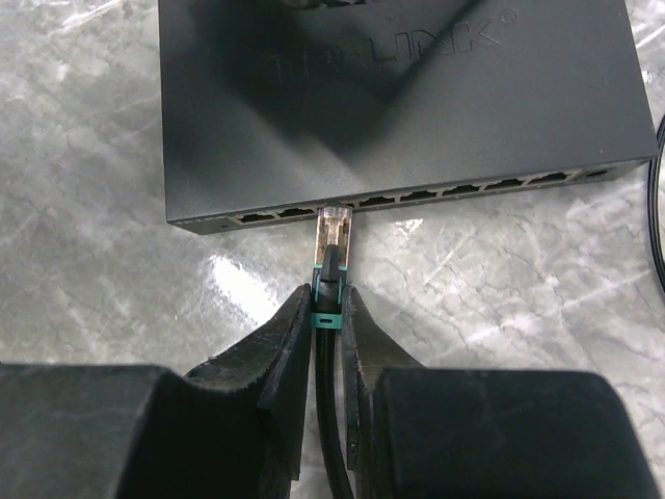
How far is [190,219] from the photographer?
141 millimetres

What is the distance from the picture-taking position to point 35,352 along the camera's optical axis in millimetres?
166

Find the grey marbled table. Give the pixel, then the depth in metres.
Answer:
[95, 136], 0.177 metres

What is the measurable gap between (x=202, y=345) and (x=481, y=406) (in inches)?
5.65

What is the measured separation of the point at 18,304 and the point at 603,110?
23.2cm

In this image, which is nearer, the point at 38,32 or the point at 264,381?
the point at 264,381

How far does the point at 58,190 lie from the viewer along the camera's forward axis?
175 mm

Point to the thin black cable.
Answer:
[330, 417]

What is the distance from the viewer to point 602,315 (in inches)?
5.53

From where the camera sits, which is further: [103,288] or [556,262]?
[103,288]

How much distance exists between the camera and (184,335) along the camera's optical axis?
15.9cm

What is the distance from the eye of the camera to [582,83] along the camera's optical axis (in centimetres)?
12.8

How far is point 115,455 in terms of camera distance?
0.100ft

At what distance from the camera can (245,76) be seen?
14.3cm

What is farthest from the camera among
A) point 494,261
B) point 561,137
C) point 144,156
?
point 144,156

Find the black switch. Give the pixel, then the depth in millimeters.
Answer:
(416, 115), 133 millimeters

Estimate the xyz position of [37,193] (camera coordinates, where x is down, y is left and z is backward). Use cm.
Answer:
(-2.3, 13.2, -17.7)

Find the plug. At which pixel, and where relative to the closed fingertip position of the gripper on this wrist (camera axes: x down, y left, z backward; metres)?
(333, 234), offset (-0.023, -0.003, 0.002)

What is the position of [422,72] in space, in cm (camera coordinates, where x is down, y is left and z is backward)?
(-5.8, -2.7, -13.5)

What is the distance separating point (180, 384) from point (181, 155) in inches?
4.71

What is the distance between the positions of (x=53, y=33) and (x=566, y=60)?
0.216 m
